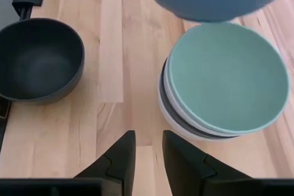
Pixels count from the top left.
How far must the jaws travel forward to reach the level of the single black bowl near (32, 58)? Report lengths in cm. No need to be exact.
Close to 25 centimetres.
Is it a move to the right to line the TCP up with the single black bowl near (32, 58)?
nope
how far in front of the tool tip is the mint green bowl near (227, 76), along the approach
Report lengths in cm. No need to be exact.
Around 18 centimetres forward.
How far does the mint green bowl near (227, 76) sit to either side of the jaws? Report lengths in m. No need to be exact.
0.12 metres right or so.
